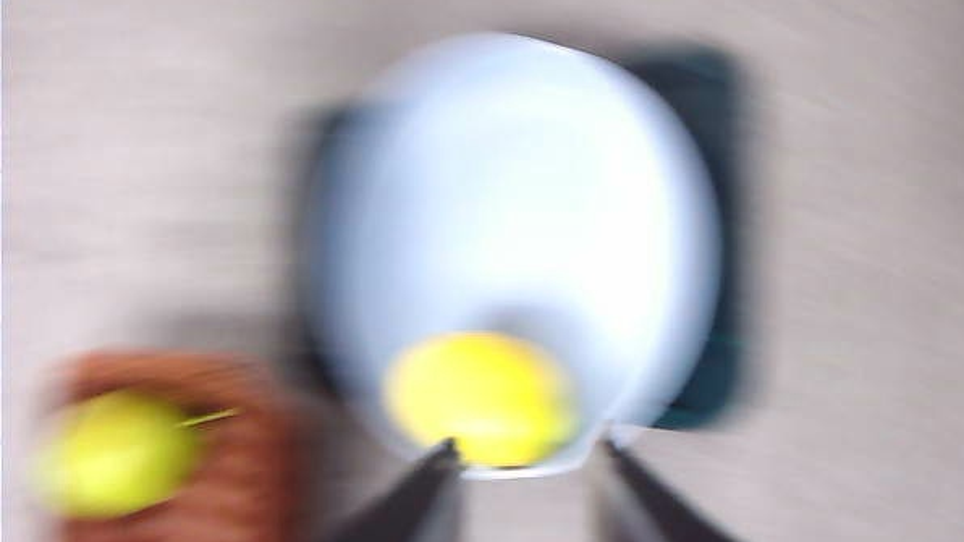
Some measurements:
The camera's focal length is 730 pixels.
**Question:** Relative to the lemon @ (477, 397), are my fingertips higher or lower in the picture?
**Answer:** In the picture, the fingertips appear lower than the lemon @ (477, 397).

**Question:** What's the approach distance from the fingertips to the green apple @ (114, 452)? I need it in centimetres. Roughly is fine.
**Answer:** 25 cm along the approach axis.

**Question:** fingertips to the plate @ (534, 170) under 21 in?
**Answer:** Yes

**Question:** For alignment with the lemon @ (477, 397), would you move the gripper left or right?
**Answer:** I'd say left.

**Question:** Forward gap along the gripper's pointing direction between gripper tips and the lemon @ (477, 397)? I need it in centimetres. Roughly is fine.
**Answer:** Still 16 cm.

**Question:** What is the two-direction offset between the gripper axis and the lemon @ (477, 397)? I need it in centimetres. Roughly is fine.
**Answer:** Shift 2 cm left and 7 cm down.

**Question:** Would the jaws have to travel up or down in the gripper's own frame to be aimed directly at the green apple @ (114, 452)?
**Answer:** Shift down.

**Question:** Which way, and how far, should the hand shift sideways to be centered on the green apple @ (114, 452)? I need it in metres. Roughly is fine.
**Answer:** About 0.23 m left.

